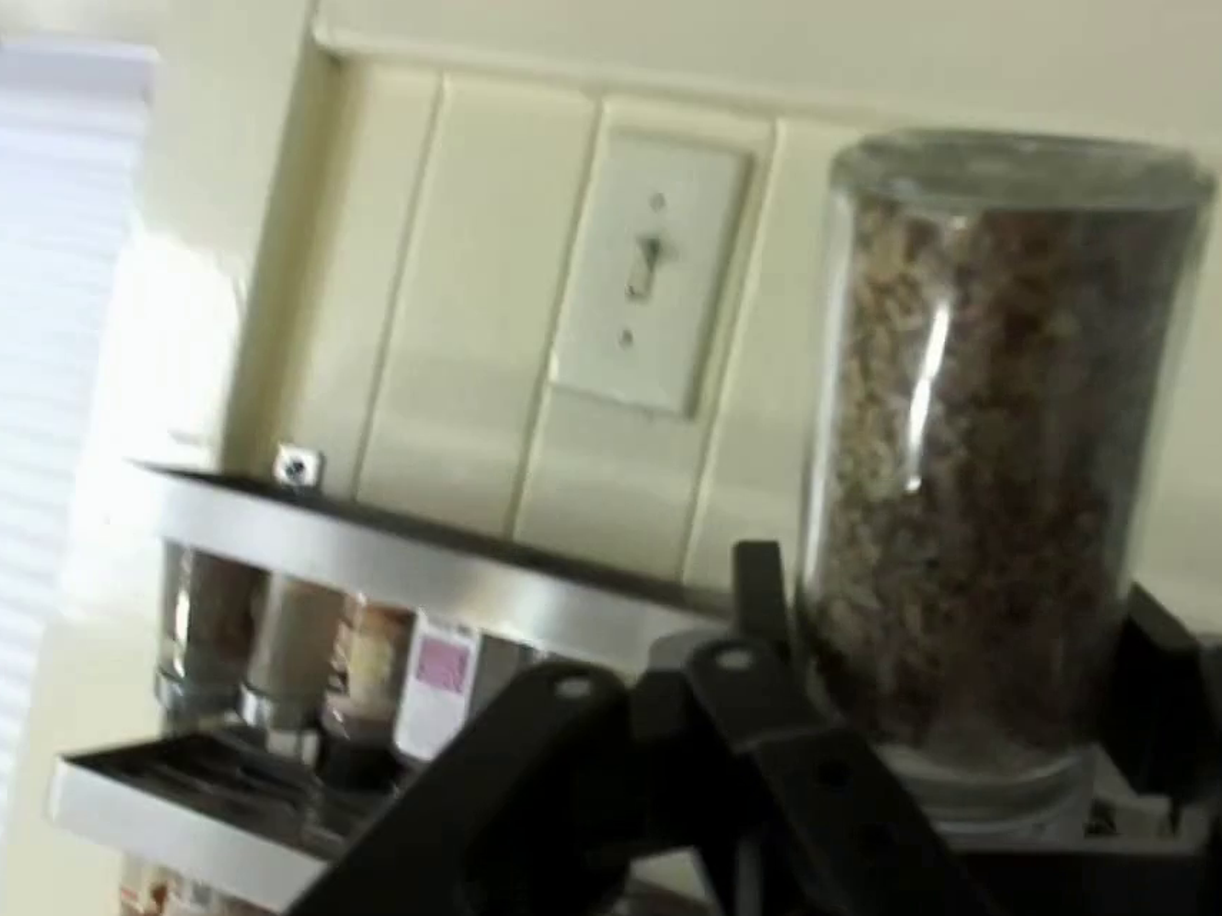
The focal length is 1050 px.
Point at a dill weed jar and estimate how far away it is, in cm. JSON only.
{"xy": [1018, 242], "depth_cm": 10.9}
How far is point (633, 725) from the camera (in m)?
0.120
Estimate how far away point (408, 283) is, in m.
0.500
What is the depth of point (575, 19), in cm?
47.0
